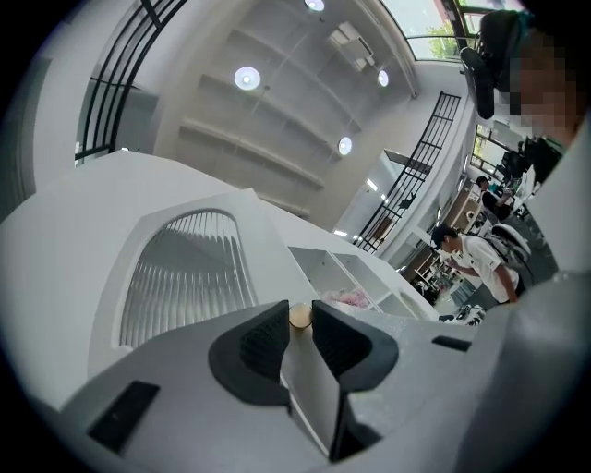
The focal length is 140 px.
> how about the spot at pixel <360, 189>, is it farther than 2 metres from the camera
Yes.
> If I'm looking through this camera, how far away is the spot at pixel <298, 211> (m)? Tell me briefly.
Approximately 5.68 metres.
> I need the actual distance from the spot at pixel <391, 175> to the spot at pixel <343, 192>, not the on-screen one. I need it in m. Tell me briefly.
Close to 2.55 metres.
> Identify the one closer to the camera: the spot at pixel <391, 175> or the spot at pixel <382, 118>. Answer in a sentence.
The spot at pixel <382, 118> sits closer.
> What distance separates the spot at pixel <360, 189> from the spot at pixel <372, 179> (m)? Tell me briefly.
approx 0.71 metres
> Is the distance from the camera to the spot at pixel <392, 146> greater than the distance to the spot at pixel <372, 179>?
No.
